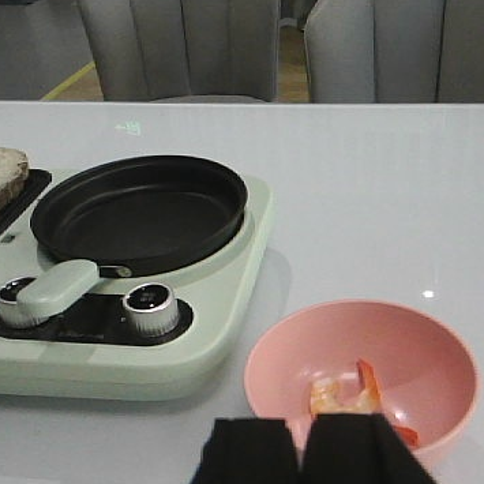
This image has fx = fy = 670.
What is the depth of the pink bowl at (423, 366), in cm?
37.4
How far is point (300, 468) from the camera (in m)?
0.112
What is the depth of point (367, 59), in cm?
125.8
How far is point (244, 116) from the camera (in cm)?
86.0
